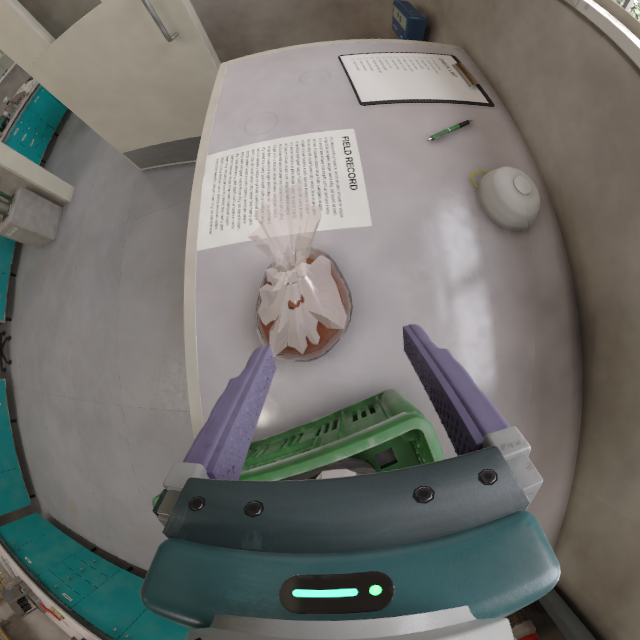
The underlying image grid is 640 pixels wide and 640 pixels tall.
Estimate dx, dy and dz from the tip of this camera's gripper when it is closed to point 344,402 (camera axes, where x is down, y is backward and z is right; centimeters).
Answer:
(9.7, -20.2, 2.3)

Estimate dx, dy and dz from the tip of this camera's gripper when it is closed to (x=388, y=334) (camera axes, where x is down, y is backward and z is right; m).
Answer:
(0.003, -0.205, 0.084)

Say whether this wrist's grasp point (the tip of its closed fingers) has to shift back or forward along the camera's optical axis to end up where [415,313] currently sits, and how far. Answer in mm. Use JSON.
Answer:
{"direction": "forward", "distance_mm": 204}

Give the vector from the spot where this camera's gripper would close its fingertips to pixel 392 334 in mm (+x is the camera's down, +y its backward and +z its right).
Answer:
(3, -205, 90)

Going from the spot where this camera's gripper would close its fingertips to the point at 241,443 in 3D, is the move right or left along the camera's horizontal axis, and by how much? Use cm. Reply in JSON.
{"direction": "left", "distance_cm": 4.2}

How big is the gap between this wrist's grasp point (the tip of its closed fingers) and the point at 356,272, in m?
0.239

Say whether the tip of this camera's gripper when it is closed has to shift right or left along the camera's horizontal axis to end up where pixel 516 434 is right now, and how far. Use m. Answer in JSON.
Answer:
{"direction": "right", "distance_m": 0.047}

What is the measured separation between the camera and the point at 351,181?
403mm

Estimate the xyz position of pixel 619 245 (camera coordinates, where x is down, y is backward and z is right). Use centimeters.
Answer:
(-10.9, -21.7, 43.8)

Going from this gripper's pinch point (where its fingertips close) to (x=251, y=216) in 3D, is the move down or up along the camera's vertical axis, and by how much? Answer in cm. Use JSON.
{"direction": "up", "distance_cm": 18.5}

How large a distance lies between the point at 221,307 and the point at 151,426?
1355 mm

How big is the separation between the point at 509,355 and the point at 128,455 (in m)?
1.937

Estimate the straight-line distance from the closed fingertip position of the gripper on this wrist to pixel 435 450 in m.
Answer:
0.123

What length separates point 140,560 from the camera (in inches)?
47.27

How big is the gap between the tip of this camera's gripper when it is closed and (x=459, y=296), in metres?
0.282

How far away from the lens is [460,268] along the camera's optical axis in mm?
370

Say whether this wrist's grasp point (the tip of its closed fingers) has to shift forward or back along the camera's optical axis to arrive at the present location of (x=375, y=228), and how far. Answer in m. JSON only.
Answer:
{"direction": "forward", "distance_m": 0.223}

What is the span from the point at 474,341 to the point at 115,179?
2461 millimetres

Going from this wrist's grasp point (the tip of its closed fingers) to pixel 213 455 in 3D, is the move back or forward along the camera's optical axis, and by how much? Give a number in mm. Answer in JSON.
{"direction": "back", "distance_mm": 86}

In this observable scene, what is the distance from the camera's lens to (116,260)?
1.434 m
